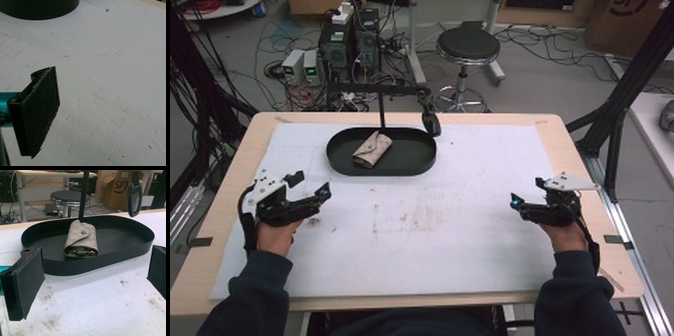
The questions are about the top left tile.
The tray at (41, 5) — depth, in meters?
0.290 m
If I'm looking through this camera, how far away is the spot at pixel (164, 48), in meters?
0.260 m
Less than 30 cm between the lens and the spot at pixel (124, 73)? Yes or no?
yes
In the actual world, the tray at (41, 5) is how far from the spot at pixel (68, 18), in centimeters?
4.8 cm
